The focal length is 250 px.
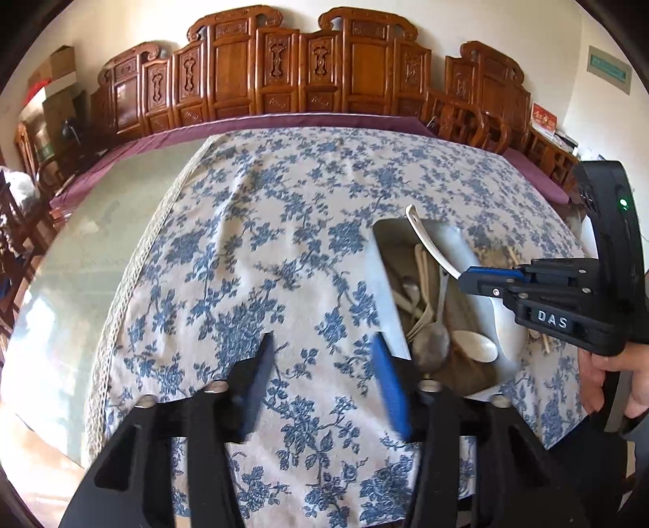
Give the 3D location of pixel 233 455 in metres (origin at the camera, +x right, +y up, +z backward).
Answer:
(-0.080, -0.157, -0.168)

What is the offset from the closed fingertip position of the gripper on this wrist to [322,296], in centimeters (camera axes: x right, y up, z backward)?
(-0.2, 1.2, -14.6)

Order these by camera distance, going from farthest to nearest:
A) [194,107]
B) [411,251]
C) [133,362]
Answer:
1. [194,107]
2. [411,251]
3. [133,362]

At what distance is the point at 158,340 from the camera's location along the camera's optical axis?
229mm

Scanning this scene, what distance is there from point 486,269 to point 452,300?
0.11 metres

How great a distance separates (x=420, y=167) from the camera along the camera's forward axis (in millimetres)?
492

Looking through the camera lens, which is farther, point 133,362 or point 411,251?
point 411,251

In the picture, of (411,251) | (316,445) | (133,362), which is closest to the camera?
(316,445)

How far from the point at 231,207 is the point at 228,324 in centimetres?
20.1

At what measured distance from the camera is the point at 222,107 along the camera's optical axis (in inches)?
40.01

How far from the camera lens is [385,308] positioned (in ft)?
0.77

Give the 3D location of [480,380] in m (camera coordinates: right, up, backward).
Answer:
(0.169, -0.112, -0.215)

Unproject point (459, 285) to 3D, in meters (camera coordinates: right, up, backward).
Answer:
(0.114, -0.008, -0.189)

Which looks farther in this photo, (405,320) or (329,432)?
(405,320)

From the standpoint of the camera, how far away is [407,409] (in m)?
0.08

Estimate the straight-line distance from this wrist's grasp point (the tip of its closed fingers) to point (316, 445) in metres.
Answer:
0.12

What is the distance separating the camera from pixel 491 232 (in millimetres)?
370

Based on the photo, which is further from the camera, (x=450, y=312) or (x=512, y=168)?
(x=512, y=168)

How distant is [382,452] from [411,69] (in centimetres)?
151.9

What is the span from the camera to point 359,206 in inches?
15.03

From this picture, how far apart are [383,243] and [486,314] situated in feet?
0.51

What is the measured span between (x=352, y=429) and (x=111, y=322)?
1.032ft

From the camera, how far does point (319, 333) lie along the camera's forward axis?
0.25m

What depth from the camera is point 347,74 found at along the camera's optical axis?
961 mm

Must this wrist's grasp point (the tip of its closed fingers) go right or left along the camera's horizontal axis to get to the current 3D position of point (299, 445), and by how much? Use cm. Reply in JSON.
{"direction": "left", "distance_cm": 2.1}

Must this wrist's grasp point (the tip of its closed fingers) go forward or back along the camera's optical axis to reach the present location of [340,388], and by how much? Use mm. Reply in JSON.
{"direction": "forward", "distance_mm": 83}

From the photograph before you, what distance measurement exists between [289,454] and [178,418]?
0.15m
